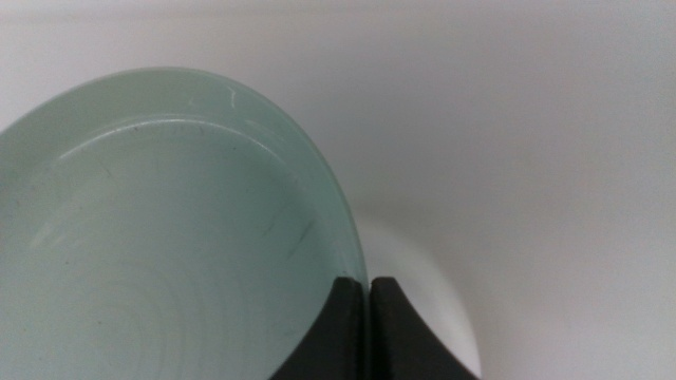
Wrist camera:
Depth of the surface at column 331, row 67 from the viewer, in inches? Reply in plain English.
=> The surface at column 331, row 67 is at a depth of 13.4 in.
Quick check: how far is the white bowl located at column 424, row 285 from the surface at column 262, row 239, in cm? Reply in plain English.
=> distance from the white bowl located at column 424, row 285 to the surface at column 262, row 239 is roughly 13.8 cm
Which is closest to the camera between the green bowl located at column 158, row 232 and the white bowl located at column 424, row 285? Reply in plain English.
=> Of the green bowl located at column 158, row 232 and the white bowl located at column 424, row 285, the one in front from the camera's view is the green bowl.
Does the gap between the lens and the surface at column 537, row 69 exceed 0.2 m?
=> Yes.
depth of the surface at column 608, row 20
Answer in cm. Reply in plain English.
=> In this image, the depth of the surface at column 608, row 20 is roughly 30.7 cm.
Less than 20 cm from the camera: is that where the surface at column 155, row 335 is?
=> Yes.
